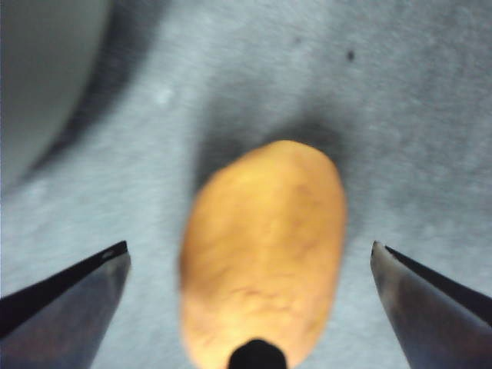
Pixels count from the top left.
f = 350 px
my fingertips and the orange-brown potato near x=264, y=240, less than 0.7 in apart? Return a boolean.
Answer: False
